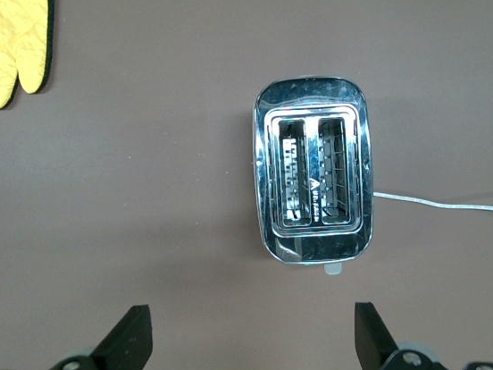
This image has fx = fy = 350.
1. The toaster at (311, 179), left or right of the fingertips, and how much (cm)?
5.9 to the right
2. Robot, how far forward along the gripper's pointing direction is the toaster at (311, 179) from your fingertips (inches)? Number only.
11.6
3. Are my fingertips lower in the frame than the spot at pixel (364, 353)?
no
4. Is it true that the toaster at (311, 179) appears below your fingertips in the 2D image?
no
